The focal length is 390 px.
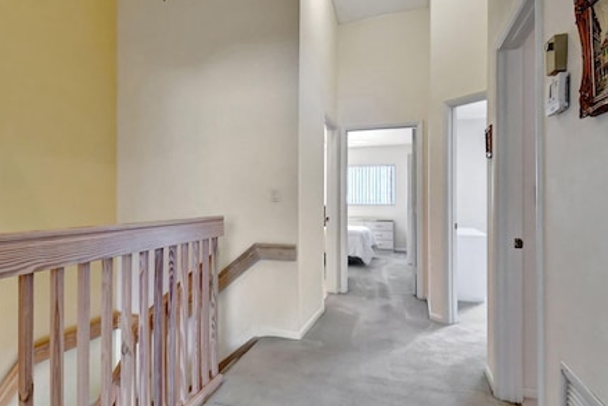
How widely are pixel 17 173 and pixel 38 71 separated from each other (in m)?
0.75

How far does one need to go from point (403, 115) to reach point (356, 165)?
463 centimetres

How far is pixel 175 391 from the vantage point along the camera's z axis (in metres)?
1.80

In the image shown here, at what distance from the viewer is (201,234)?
203 centimetres

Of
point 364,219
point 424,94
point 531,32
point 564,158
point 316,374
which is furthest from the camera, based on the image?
point 364,219

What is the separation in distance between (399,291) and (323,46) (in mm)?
2852

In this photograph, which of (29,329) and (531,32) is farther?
(531,32)

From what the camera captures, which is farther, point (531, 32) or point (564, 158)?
point (531, 32)

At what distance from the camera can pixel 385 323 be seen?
11.6 ft

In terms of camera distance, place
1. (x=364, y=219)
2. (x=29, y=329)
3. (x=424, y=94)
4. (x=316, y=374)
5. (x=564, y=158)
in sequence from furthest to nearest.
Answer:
(x=364, y=219) > (x=424, y=94) > (x=316, y=374) > (x=564, y=158) > (x=29, y=329)

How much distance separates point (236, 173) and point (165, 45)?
1294mm

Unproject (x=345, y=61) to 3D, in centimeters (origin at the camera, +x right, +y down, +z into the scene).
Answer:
(45, -163, 472)

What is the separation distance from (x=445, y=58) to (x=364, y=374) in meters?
2.74

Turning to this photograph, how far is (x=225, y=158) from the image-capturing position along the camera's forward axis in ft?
10.3

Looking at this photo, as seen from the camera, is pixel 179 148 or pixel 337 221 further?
pixel 337 221

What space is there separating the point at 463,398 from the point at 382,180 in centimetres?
698

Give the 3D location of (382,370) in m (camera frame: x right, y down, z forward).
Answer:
(0.48, 1.06, 2.53)

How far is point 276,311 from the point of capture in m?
3.06

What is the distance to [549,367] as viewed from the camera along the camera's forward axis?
1.43m

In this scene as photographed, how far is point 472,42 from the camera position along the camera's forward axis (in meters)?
3.40

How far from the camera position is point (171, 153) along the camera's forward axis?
3229mm

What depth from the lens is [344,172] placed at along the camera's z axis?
14.9ft

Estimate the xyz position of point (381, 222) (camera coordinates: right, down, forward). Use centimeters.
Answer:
(159, 42, 866)
